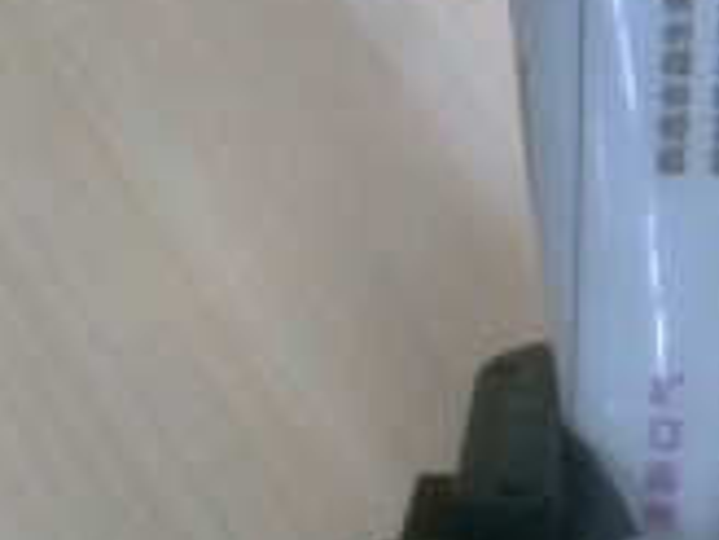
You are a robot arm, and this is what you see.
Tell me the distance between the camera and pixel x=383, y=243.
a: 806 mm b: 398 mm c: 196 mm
c: 196 mm
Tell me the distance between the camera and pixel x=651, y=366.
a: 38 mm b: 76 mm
b: 76 mm
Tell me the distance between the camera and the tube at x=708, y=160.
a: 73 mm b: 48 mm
a: 73 mm
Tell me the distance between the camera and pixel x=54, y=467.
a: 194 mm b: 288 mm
a: 194 mm
